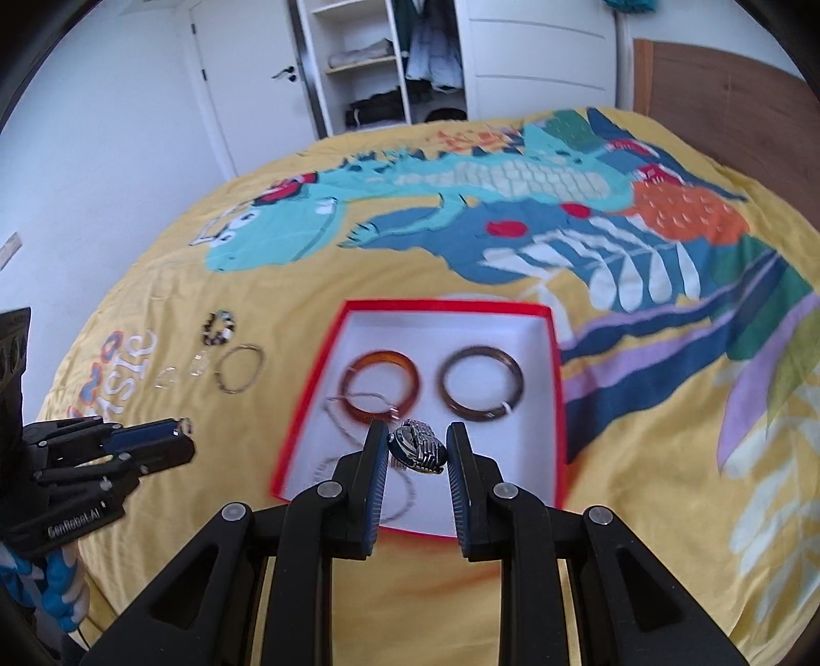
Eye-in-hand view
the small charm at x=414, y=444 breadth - 0.7 in.
